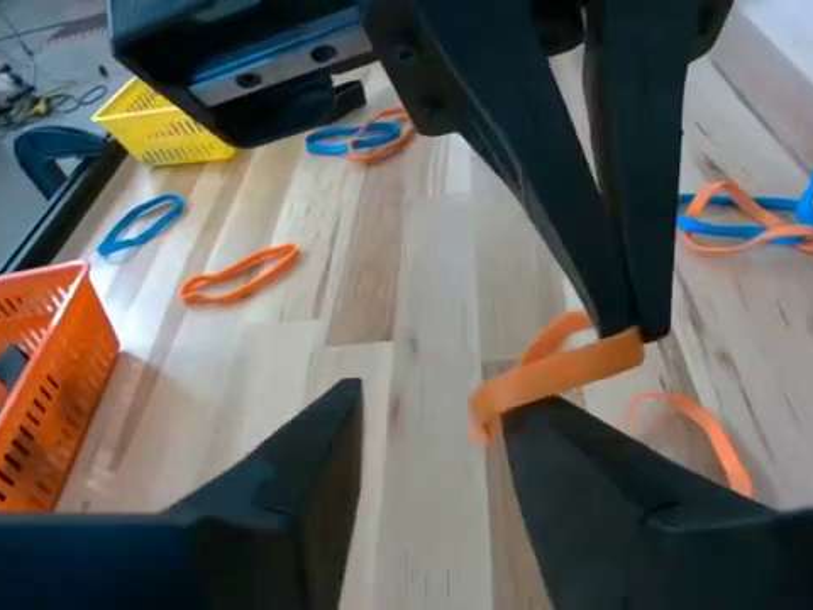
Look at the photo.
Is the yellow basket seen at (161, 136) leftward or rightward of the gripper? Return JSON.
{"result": "left"}
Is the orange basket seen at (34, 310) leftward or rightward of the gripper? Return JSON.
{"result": "left"}
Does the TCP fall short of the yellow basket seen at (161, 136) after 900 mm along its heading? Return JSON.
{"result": false}
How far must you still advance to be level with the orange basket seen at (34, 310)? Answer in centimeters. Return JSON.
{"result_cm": 19.9}
